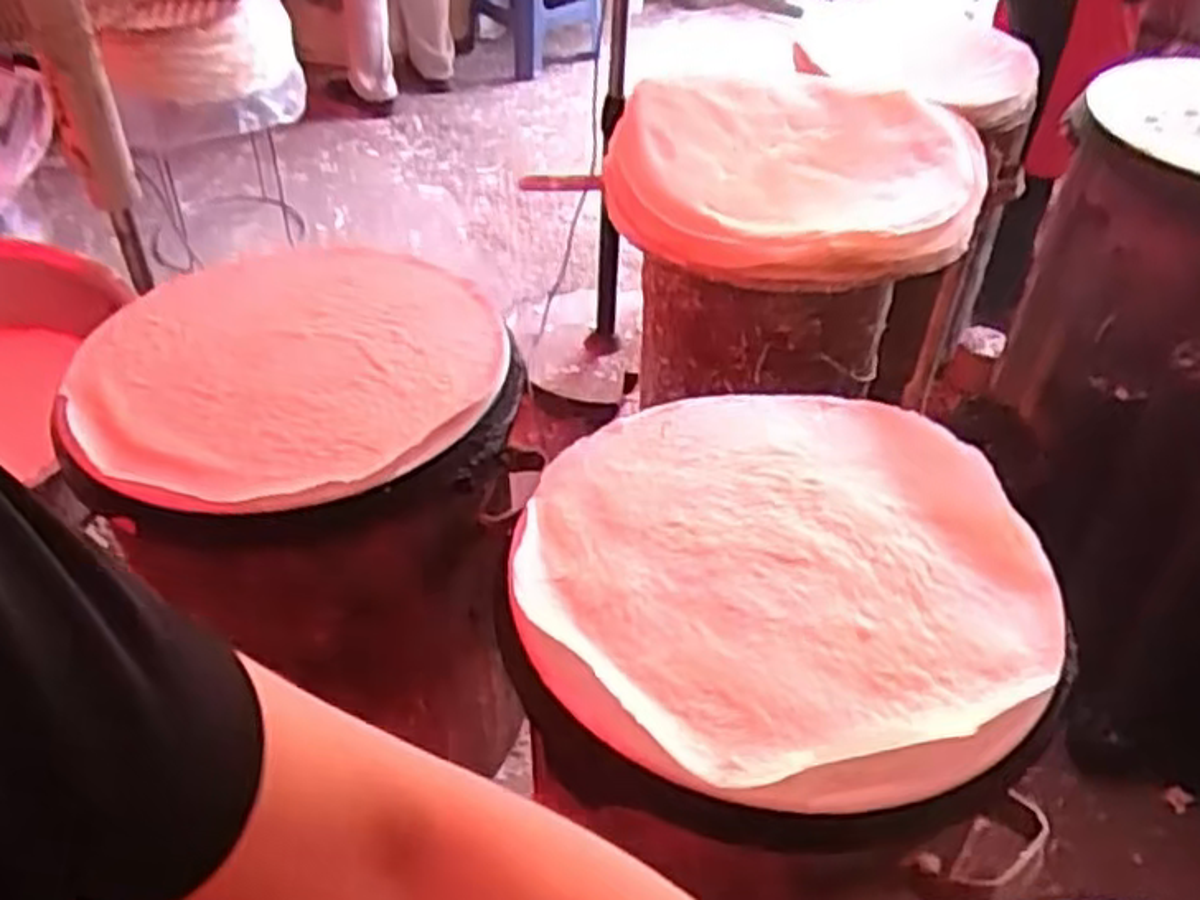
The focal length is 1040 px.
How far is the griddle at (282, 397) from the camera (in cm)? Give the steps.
Edge pixels: (61, 435), (506, 326)
True size ≈ 41.2 cm
Apparent size = √((506 − 61)² + (435 − 326)²) = 458 px
Depth = focal length × true size ÷ apparent size = 1040 × 41.2 ÷ 458 = 93.6 cm
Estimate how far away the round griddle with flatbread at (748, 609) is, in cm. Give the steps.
Edge pixels: (498, 638), (1074, 641)
True size ≈ 40.9 cm
Apparent size = √((1074 − 498)² + (641 − 638)²) = 576 px
Depth = focal length × true size ÷ apparent size = 1040 × 40.9 ÷ 576 = 73.8 cm
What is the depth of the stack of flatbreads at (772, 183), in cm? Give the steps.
Edge pixels: (603, 183), (986, 183)
True size ≈ 41.0 cm
Apparent size = 986 − 603 = 383 px
Depth = focal length × true size ÷ apparent size = 1040 × 41.0 ÷ 383 = 111.3 cm
